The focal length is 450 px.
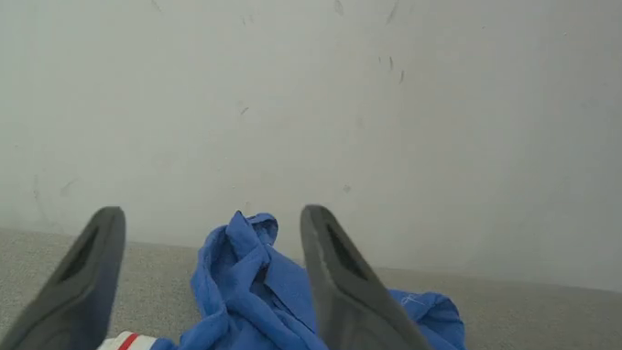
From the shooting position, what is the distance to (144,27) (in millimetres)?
469

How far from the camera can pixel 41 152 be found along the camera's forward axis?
1.611 ft

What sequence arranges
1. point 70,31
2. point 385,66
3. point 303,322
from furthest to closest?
point 385,66
point 70,31
point 303,322

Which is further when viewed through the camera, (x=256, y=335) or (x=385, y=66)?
(x=385, y=66)

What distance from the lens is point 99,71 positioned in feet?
1.555

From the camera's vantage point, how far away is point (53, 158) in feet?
1.631

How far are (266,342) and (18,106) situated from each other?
15.10 inches

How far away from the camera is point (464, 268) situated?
27.57 inches

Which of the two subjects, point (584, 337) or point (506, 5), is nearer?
point (584, 337)

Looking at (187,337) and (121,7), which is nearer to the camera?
(187,337)

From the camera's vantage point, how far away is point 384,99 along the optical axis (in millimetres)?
570

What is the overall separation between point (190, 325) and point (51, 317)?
27.4cm

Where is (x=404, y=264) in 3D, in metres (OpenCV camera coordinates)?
(0.128, 0.125, 0.674)

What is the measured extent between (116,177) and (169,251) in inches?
6.25

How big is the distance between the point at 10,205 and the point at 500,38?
2.057 feet

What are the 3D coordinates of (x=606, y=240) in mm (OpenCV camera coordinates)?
(427, 95, 737)

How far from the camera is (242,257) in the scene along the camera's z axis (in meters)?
0.389

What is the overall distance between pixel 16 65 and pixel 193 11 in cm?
20.7

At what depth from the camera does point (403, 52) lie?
553 millimetres

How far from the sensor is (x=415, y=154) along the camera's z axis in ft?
2.001

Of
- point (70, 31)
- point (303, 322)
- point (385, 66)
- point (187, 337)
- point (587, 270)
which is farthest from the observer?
point (587, 270)

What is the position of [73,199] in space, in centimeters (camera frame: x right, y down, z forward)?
(-29.1, 3.1, 52.2)

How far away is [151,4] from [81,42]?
0.089 meters
